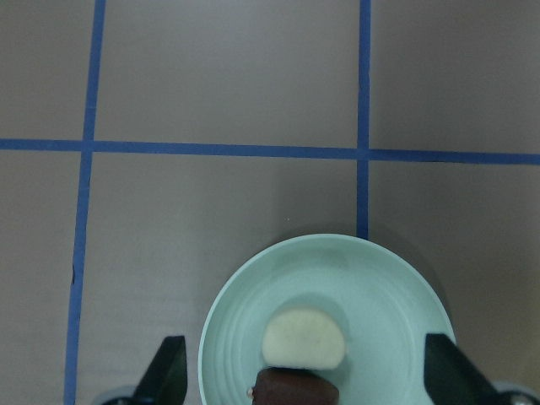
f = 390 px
the plate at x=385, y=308 side relative to gripper (left/right) ... right
gripper advance to level with the plate (cm) ... 16.0
